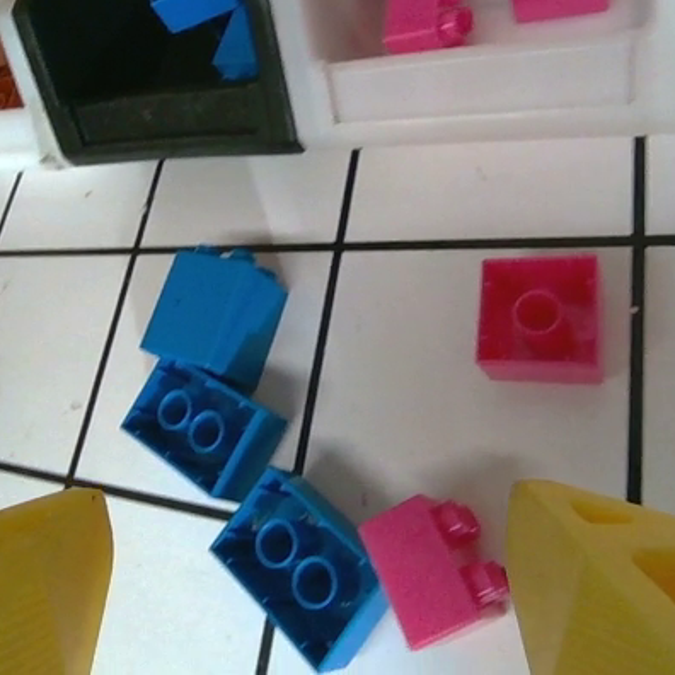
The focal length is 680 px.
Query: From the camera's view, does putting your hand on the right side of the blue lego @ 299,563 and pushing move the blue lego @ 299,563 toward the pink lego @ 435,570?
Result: no
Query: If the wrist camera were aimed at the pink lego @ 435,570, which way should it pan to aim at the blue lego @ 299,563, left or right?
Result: left
